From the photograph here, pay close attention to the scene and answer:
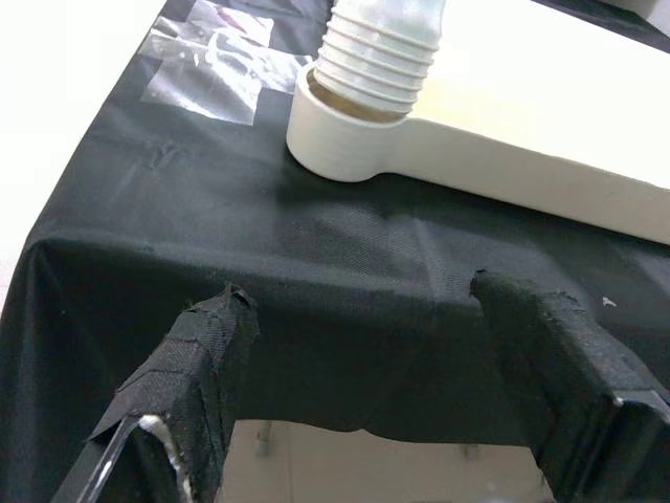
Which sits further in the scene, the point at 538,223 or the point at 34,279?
the point at 538,223

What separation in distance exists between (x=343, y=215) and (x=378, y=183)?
3.3 cm

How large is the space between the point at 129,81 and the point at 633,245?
0.954ft

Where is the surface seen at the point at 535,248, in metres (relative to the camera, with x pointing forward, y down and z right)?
(0.217, 0.000, 0.102)

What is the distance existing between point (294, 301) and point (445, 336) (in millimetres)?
66

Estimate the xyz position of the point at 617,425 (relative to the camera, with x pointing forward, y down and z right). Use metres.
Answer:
(0.061, 0.026, 0.040)

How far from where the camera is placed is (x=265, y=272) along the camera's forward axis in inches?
6.19

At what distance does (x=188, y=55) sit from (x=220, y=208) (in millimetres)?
119

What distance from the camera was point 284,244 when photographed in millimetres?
168

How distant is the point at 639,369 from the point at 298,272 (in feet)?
0.380

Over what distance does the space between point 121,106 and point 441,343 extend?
0.176 metres

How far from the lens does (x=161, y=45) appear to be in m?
0.233

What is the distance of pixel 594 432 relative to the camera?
0.207ft

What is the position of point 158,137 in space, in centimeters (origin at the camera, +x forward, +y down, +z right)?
(18.3, -4.8, -7.8)

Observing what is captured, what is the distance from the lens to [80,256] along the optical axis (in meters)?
0.137

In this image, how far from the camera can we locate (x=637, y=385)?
62mm

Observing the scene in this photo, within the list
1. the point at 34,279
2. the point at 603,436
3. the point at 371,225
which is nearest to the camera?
the point at 603,436

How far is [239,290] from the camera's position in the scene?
0.104m

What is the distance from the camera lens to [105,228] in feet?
0.473

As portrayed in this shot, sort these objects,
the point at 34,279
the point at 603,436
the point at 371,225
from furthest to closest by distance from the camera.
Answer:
the point at 371,225 > the point at 34,279 > the point at 603,436

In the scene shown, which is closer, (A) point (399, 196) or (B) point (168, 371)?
(B) point (168, 371)

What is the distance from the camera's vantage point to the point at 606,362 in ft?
0.215

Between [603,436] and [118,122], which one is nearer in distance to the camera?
[603,436]
